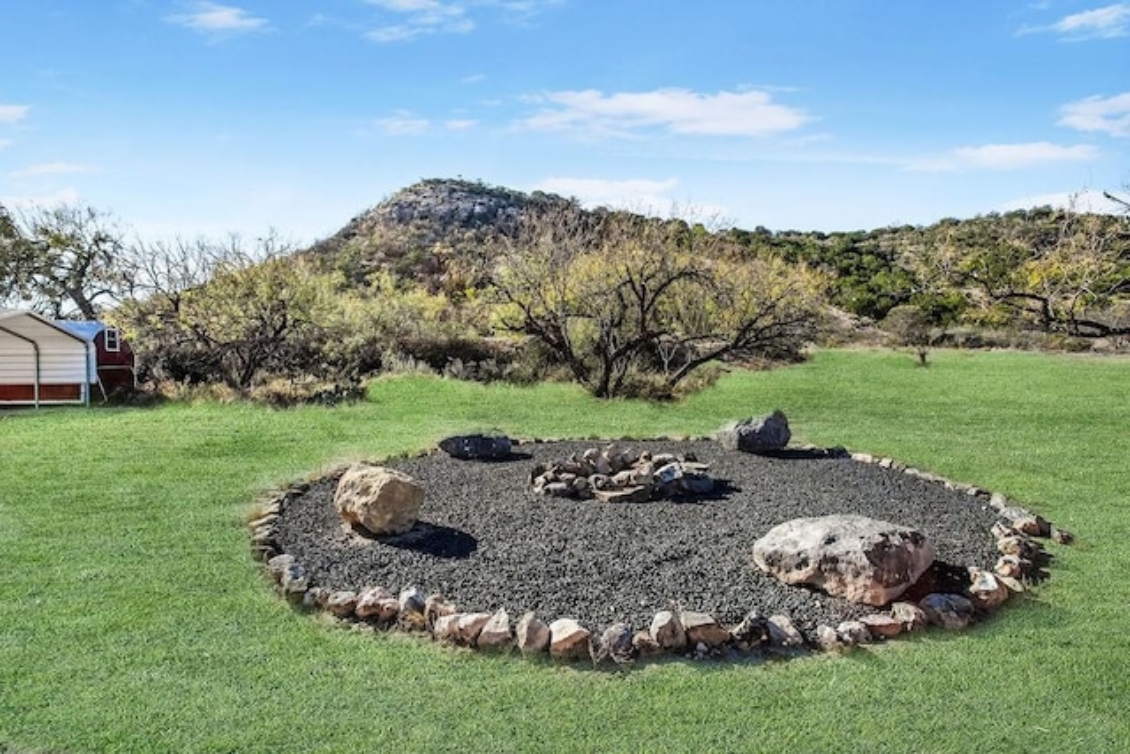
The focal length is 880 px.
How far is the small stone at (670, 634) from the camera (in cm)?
496.9
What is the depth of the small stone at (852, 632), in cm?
511.3
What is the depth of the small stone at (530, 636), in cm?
492.6
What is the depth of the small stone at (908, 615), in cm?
531.6
